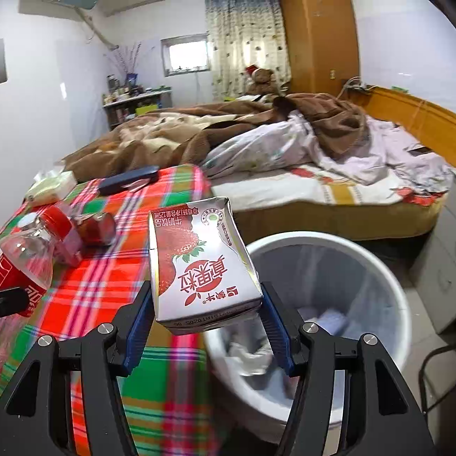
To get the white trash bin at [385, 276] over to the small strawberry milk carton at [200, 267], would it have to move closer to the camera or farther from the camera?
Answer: Closer.
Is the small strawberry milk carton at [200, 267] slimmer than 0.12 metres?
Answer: Yep.
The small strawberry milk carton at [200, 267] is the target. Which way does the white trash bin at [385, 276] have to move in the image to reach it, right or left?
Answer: Left.
